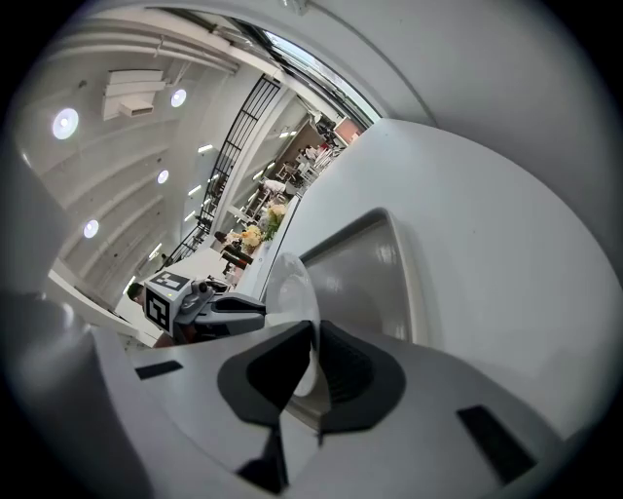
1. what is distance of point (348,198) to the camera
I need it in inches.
Maybe 13 in.
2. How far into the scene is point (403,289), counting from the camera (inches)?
It's roughly 4 in from the lens.
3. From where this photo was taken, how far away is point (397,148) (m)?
Roughly 0.26 m from the viewpoint.
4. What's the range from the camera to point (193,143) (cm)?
323 cm, roughly.
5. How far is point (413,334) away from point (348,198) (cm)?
The distance is about 30 cm.
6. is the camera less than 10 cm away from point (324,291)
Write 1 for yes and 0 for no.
0
